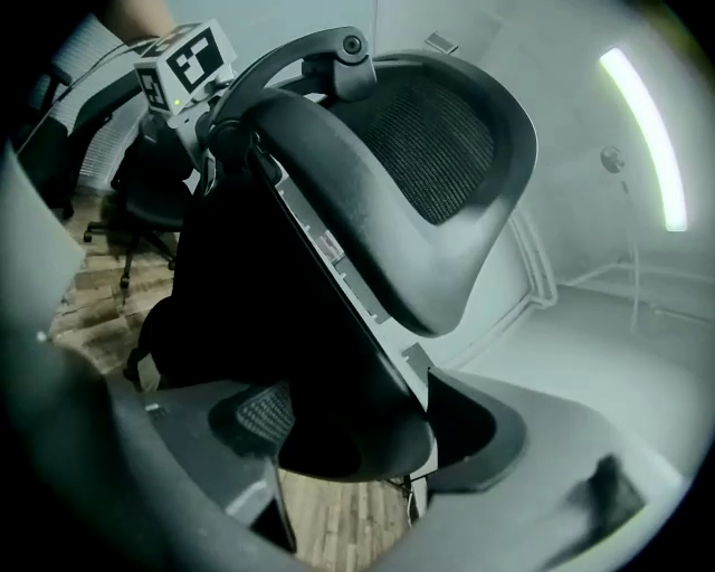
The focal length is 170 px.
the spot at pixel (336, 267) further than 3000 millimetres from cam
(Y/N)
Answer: N.
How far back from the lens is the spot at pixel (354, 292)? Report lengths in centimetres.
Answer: About 177.0 centimetres.
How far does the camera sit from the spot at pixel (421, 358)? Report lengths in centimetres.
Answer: About 190.4 centimetres.
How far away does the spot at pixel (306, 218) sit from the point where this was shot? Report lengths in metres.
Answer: About 1.792 metres.
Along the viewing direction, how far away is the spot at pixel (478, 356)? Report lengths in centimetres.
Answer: About 200.6 centimetres.
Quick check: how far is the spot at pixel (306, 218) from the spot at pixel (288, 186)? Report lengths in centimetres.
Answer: About 48.5 centimetres.
